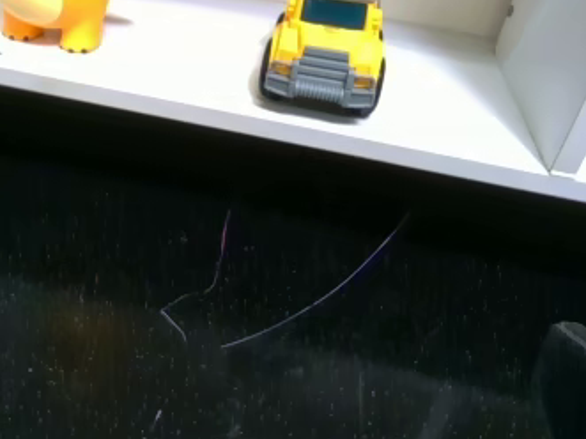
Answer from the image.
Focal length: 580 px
Input: From the camera's point of view, is point column 547, row 269 more than 20 cm away? Answer yes or no.
Output: yes
Input: Tell me the distance between the camera and point column 429, row 367. [cm]
Output: Point column 429, row 367 sits about 31.1 cm away.
Input: Determine whether point column 507, row 248 is positioned farther from the camera than point column 7, row 236. Answer yes or no.
Output: yes
Input: distance camera point column 344, row 50
[cm]
Output: About 28.0 cm from the camera.
Input: Camera distance of point column 494, row 239? [cm]
Output: Its depth is about 41.0 cm.
Input: Please report the distance between the lens and point column 75, row 280. [cm]
Output: Close to 31.0 cm.
